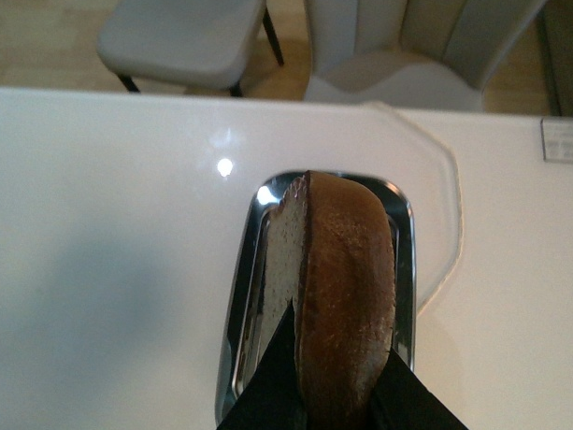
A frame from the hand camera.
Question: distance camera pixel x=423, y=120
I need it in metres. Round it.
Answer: 0.58 metres

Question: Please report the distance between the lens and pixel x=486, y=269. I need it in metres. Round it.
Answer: 0.49 metres

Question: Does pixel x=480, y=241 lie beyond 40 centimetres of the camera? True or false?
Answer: true

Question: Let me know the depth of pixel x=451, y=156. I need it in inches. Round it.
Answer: 22 inches

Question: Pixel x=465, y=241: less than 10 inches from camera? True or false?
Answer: false

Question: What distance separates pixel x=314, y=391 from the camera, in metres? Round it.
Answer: 0.06 metres

